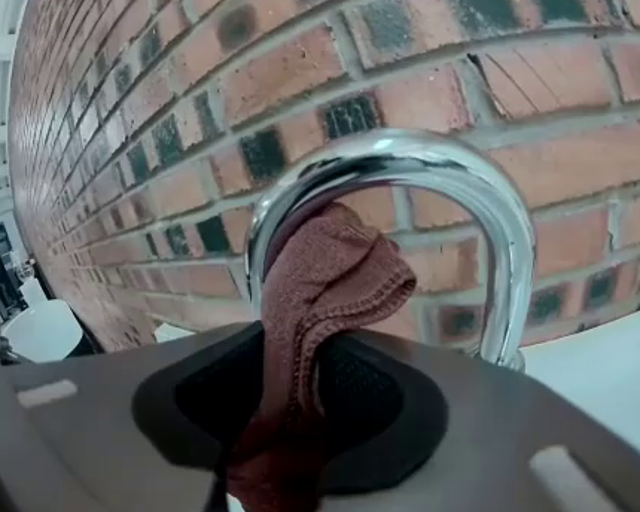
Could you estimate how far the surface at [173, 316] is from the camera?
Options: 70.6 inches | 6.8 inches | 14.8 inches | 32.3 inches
14.8 inches
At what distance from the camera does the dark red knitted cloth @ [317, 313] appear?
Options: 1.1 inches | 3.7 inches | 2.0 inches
3.7 inches
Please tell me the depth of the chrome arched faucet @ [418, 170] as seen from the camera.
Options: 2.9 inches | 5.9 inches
2.9 inches
